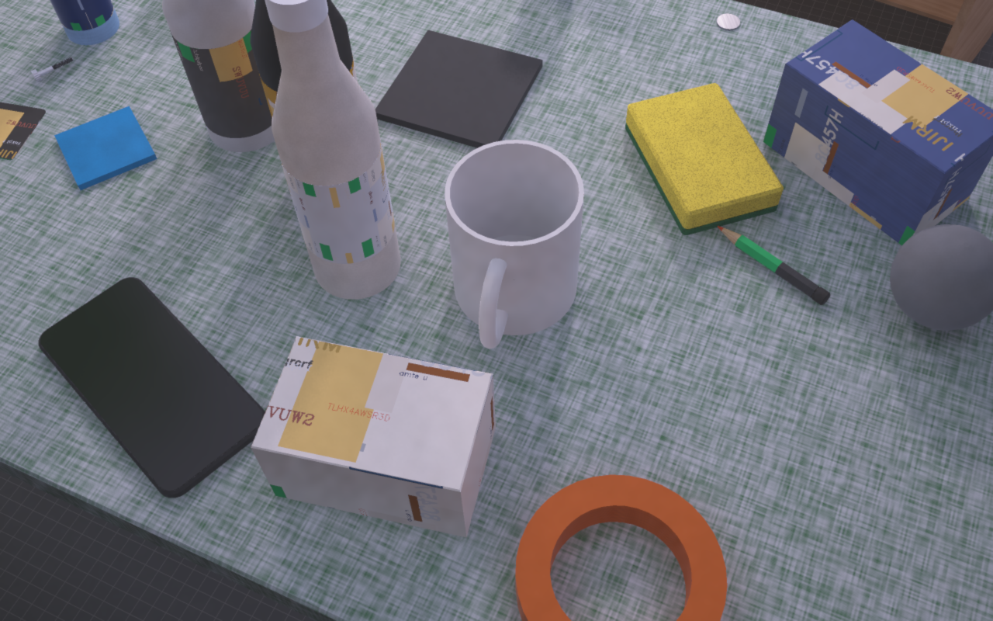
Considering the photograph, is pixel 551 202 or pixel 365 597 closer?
pixel 365 597

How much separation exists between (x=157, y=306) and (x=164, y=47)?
267 millimetres

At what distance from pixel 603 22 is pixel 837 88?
0.23 metres

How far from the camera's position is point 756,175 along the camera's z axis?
0.69m

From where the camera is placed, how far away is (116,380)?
2.057 feet

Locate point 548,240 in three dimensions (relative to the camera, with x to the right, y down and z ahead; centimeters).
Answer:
(3.0, -4.1, 57.3)

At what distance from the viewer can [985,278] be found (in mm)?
593

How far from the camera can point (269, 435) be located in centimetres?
53.8

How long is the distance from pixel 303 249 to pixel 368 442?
0.673 feet

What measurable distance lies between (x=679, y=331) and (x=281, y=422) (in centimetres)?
26.3

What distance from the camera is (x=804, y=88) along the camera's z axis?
673 millimetres

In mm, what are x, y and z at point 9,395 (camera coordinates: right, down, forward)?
(-310, 54, 632)

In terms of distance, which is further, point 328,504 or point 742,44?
point 742,44

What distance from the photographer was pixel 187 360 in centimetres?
63.4

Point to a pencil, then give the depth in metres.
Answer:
(777, 266), 0.664 metres

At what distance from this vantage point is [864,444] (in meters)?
0.60

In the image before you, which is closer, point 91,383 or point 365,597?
point 365,597

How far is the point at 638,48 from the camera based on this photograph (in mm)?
799
